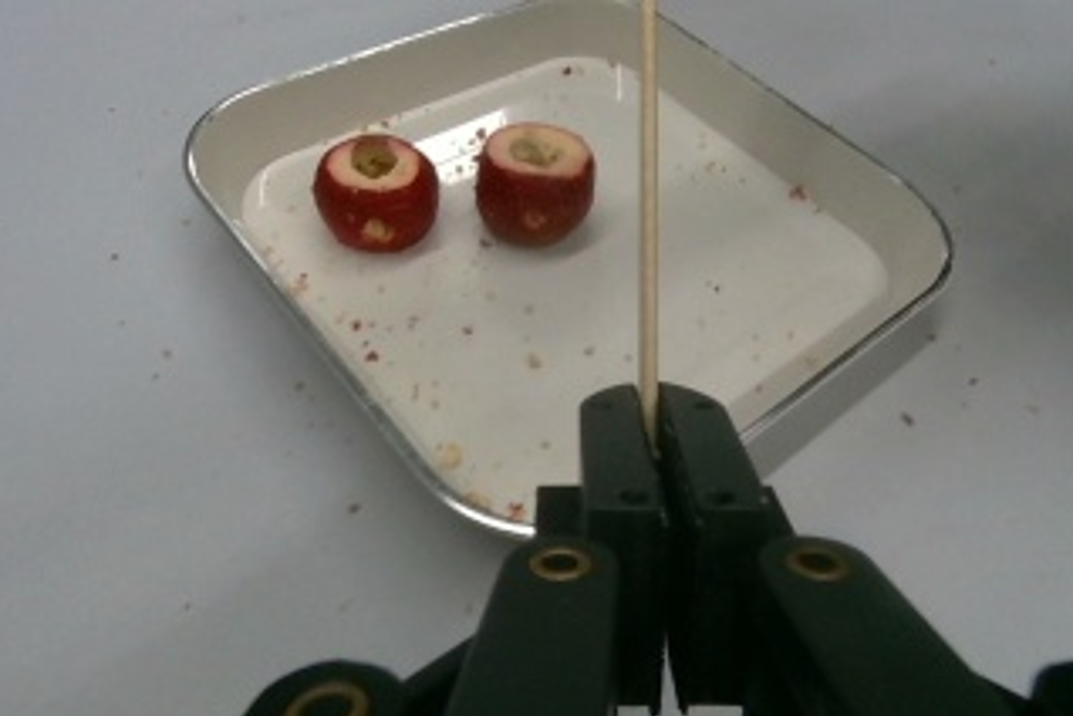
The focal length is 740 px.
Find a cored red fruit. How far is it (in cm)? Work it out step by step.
Location: (379, 184)
Endpoints: (315, 194), (436, 194)
Size in pixels = 436 − 315 = 121 px
True size ≈ 2.8 cm
Distance = focal length × true size ÷ size in pixels = 740 × 2.8 ÷ 121 = 17.1 cm
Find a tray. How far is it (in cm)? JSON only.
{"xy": [474, 329], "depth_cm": 17.0}
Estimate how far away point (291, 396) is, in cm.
15.8
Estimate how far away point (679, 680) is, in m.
0.08
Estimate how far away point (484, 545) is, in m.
0.14
